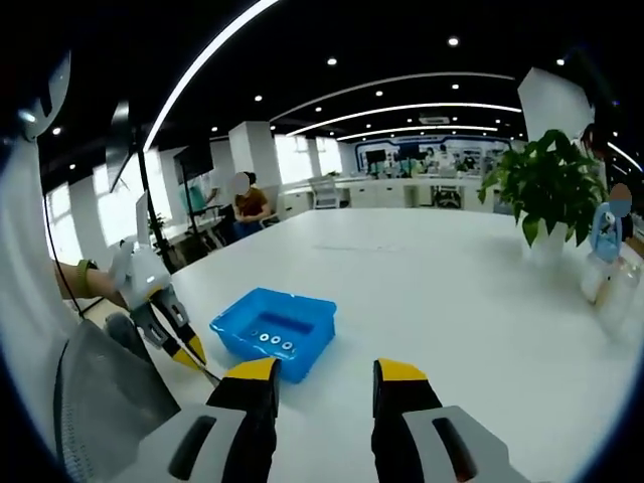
From the lens, point (185, 243) is about 234 centimeters away.
Depth comparison of point (378, 88) and point (469, 139): the farther is point (469, 139).
The straight-line distance between point (268, 145) and point (378, 88) is 254 centimeters.
Weighing point (409, 227) against point (388, 197) for camera distance, the nearer is point (409, 227).
Between point (322, 151) and point (268, 145), the one more in the foreground is point (268, 145).
